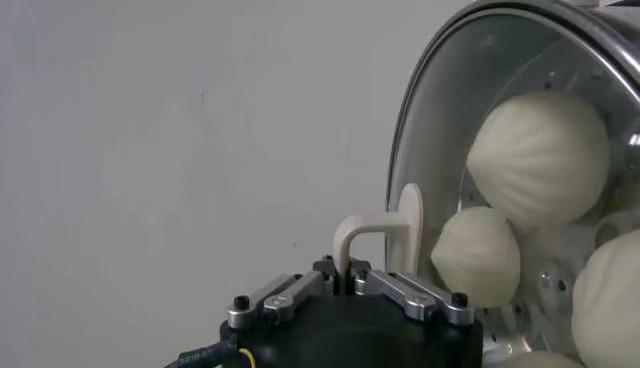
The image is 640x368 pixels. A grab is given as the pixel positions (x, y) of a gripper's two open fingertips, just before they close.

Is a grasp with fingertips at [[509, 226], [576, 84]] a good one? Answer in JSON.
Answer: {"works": true}

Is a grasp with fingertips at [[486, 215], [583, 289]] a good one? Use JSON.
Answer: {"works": false, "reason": "misses"}

